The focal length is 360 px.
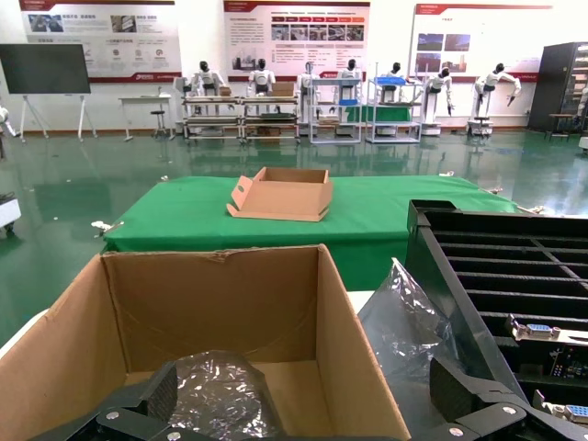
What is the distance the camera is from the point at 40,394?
27.0 cm

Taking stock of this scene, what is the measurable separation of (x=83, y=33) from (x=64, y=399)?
7060 millimetres

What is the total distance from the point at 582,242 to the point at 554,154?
5.84 metres

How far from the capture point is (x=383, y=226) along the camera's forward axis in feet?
2.75

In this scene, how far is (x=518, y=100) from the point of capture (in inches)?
254.08

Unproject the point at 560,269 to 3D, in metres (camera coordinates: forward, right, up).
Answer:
(0.383, 0.290, -0.055)

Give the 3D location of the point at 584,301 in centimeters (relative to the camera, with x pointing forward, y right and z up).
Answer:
(33.9, 27.9, -7.9)

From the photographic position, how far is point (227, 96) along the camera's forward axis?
5759 millimetres

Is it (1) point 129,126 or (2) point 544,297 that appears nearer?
(2) point 544,297

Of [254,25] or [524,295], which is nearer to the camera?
[524,295]

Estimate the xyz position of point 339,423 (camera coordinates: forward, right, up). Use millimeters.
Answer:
(330, 44, -189)

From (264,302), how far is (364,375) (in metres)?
0.18

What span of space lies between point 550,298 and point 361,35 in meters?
6.58

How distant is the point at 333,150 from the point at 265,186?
4392 mm

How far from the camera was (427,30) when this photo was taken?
19.712ft

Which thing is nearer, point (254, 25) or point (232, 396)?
point (232, 396)

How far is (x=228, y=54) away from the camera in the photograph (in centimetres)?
606.0

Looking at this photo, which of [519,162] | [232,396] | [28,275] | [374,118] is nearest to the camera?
[232,396]

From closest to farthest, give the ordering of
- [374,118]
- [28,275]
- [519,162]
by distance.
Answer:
[28,275]
[519,162]
[374,118]

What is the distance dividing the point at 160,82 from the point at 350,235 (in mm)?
6288

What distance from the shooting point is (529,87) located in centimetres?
637.7

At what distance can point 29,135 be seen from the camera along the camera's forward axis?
609.5cm

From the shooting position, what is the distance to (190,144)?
18.789ft
